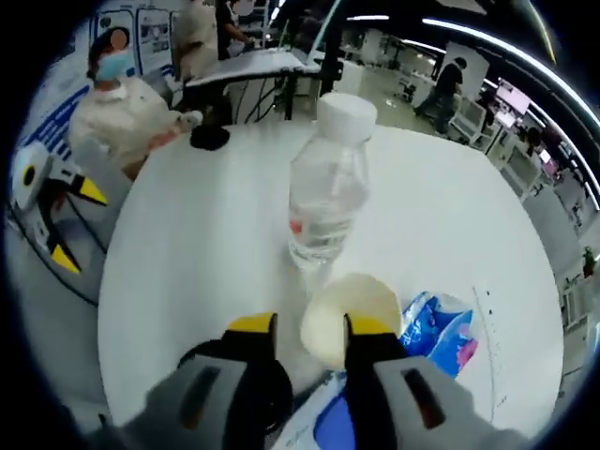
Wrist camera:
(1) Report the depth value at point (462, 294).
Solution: 21.3 centimeters
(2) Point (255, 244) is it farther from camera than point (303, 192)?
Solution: yep
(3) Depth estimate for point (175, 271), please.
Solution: 19.5 centimeters
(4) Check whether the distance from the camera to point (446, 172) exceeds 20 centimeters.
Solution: yep
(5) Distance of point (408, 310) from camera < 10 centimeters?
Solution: nope
